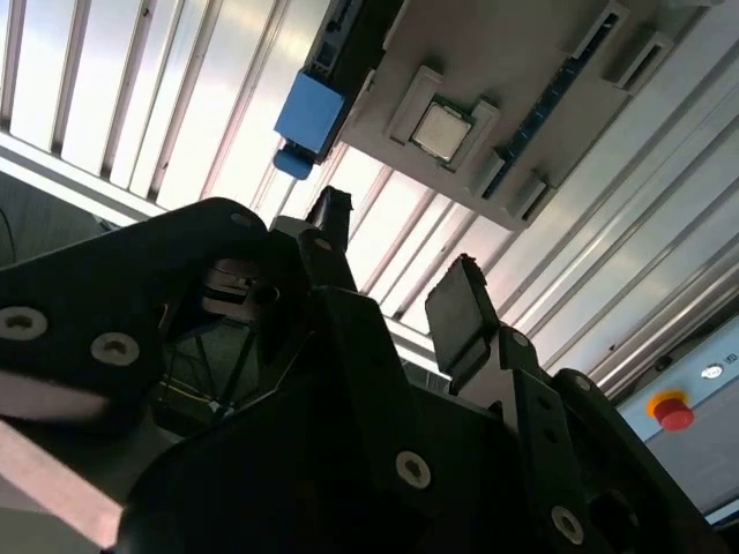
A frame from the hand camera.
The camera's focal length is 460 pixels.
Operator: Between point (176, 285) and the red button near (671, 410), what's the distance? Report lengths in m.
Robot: 0.457 m
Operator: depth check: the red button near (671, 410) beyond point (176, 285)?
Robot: yes
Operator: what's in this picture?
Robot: A black robot gripper reaches over a slotted metal surface where a grey fixture holds a small square chip-like part and a long dark strip.
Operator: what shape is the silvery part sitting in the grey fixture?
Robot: It's roughly square.
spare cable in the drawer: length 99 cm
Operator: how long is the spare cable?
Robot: 99 cm
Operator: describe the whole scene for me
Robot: A black two-fingered gripper fills the lower part of the view, above a shiny slotted metal table. A grey fixture with a square silvery part and a long dark strip sits at the top, next to a black item with a blue end. On the right there's a light blue panel with a red push button on a yellow-orange base.
